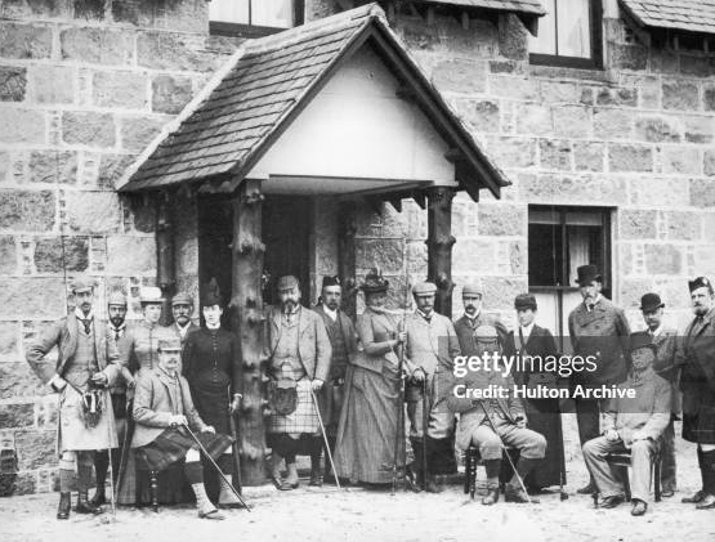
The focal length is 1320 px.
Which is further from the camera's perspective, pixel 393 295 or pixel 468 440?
pixel 393 295

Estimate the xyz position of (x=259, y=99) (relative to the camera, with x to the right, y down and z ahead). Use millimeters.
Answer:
(-803, -1406, 10824)

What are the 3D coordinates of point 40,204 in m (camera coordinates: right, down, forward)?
(-2.69, -0.57, 11.22)

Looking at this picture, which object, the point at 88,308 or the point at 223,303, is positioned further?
the point at 223,303

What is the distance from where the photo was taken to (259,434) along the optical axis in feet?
34.8

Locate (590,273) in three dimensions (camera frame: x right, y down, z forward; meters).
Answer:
(2.04, 0.02, 11.53)

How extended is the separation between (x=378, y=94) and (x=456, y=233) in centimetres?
255

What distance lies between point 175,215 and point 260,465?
2555 mm

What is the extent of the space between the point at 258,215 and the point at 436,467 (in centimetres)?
267

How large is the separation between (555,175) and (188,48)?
4100 millimetres

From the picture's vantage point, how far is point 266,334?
11.2 m

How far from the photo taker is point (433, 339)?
1122 centimetres

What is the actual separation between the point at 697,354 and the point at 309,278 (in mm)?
3834

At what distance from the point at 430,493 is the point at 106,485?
2693mm

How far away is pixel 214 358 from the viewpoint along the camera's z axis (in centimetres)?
1040

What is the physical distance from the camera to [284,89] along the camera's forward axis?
1058 centimetres

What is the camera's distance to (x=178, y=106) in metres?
11.8

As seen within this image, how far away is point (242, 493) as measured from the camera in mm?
10274

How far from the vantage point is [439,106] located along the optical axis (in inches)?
434

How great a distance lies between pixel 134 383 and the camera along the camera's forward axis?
997 centimetres
